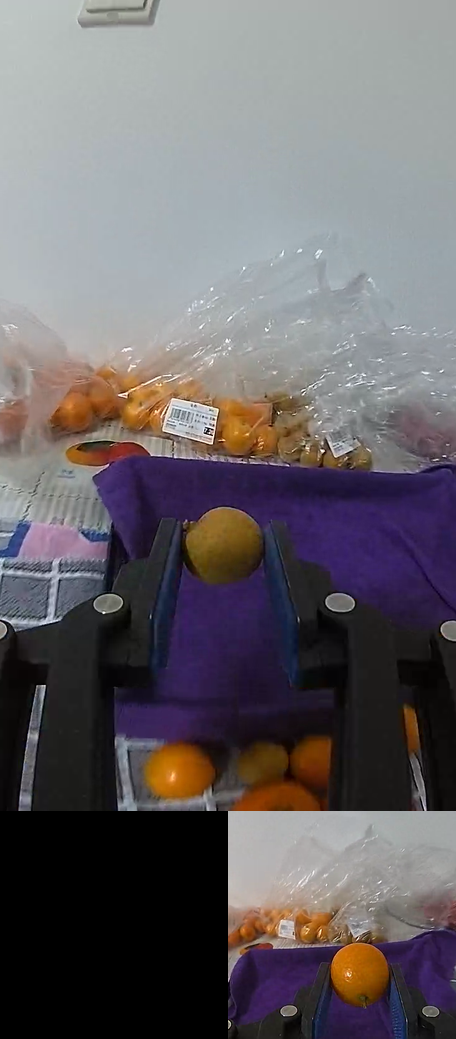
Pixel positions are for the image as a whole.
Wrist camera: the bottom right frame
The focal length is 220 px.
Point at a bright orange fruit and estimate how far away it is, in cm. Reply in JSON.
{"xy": [359, 973], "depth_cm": 10.1}
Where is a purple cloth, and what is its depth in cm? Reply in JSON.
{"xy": [270, 985], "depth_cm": 34.2}
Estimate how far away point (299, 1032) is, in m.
0.070
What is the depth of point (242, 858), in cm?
48.3
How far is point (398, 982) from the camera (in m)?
0.097
